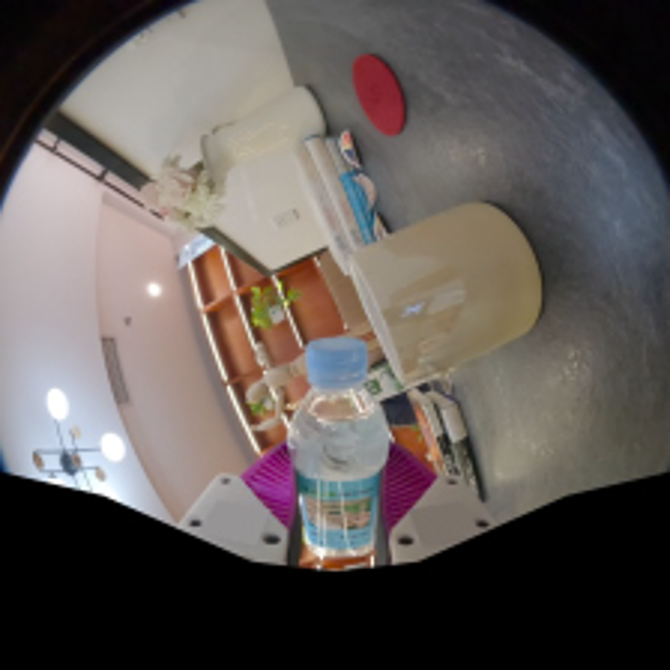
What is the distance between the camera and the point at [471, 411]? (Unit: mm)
299 mm

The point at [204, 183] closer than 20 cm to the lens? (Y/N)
N

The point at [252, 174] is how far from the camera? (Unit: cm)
59.3 cm

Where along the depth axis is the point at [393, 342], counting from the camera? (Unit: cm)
10.8 cm

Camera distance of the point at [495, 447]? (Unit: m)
0.242 m

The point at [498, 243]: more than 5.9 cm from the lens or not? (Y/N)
Y

